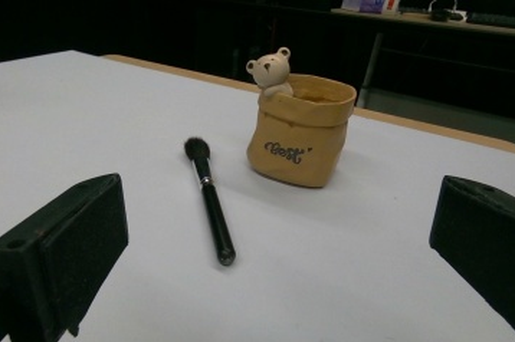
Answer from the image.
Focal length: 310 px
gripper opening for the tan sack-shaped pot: 0.072 meters
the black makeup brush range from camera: 0.290 meters
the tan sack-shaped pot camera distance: 0.245 meters
